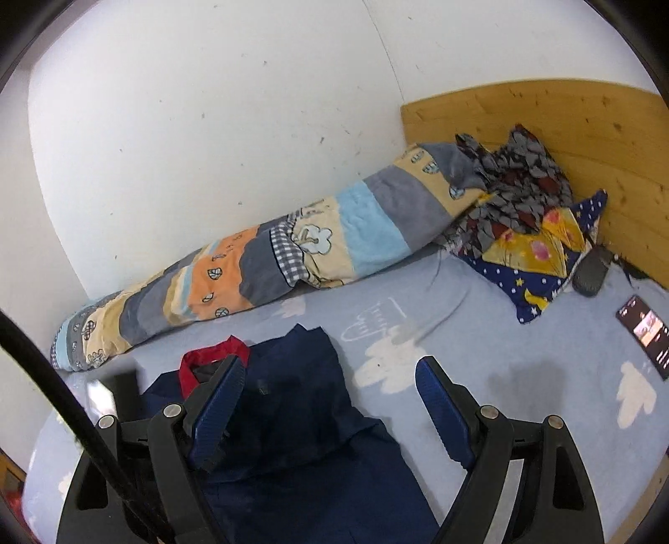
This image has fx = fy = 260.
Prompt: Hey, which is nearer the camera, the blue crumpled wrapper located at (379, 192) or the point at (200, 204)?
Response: not visible

Prompt: Locate a striped bolster pillow with one point.
Response: (267, 260)

Prompt: How far is the point at (279, 134) to the point at (402, 389) in mm?
Response: 1042

Prompt: Compute the depth of the point at (500, 242) in camera coordinates. Measure in mm.
Response: 409

Prompt: I'd like the distance from the camera to the pale blue bedsheet located at (522, 347). Measure in mm.
Response: 304

